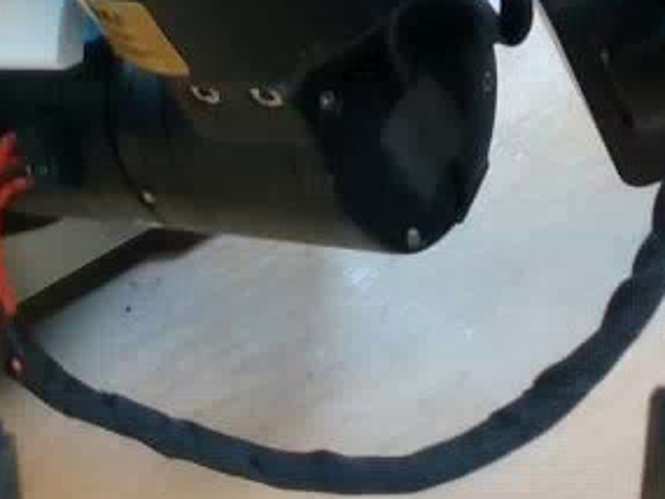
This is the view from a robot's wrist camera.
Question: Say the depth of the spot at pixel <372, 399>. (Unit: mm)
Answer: 450 mm or so.

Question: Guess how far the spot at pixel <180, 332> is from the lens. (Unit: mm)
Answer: Its depth is about 456 mm.

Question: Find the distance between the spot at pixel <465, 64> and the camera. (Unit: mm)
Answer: Maybe 233 mm.

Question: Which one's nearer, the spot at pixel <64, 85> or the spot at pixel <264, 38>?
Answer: The nearer one is the spot at pixel <264, 38>.

